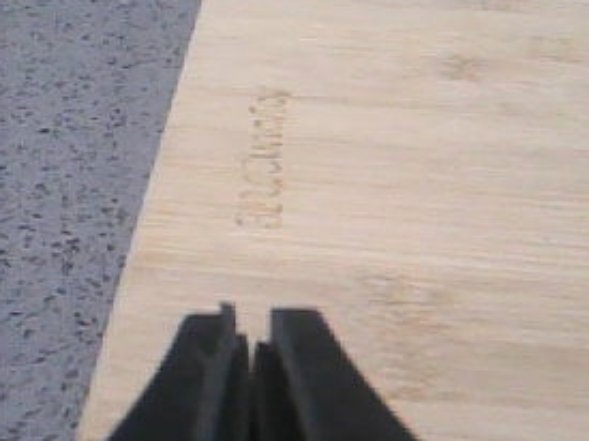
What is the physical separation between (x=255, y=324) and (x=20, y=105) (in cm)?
13.4

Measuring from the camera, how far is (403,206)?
0.24 m

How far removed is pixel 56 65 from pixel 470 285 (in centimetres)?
16.8

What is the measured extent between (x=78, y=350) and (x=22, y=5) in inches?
7.55

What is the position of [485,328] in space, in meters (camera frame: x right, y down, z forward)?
(0.036, 0.021, 0.206)

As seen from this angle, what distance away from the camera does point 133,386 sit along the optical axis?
18.6 cm

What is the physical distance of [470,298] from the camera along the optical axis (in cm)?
21.3

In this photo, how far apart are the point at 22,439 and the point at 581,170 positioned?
14.7cm

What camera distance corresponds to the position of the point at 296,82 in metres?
0.29

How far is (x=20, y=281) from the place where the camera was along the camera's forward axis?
0.23m

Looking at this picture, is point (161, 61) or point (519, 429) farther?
point (161, 61)

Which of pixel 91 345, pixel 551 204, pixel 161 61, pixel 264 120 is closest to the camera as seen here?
pixel 91 345

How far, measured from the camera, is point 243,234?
0.23 m

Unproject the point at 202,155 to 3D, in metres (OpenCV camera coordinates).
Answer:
(-0.022, -0.016, 0.253)

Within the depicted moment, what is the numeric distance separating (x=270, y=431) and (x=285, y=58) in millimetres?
206

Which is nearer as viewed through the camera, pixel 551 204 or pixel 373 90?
pixel 551 204

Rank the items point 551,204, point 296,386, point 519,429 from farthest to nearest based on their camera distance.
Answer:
point 551,204 → point 519,429 → point 296,386

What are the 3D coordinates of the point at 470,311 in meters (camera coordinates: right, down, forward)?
(0.034, 0.018, 0.210)

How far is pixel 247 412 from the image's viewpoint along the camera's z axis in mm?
115

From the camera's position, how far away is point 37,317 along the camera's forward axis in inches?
8.74

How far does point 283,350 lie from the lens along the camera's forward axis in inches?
4.40

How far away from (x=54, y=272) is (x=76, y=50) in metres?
0.12

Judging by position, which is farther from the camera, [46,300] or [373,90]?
[373,90]
